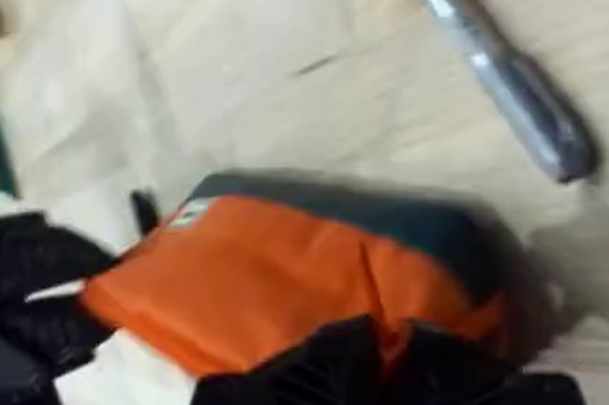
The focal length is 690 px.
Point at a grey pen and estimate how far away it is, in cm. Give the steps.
Location: (546, 122)
Opposite edges: (477, 78), (516, 48)
Size in the image = √((516 − 477)² + (78 − 48)²) = 49 px
Real size ≈ 1.5 cm
Distance = focal length × real size / size in the image = 690 × 1.5 / 49 = 21.1 cm
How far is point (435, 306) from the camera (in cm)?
22.3
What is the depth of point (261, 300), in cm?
23.8
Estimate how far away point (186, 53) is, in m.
0.379
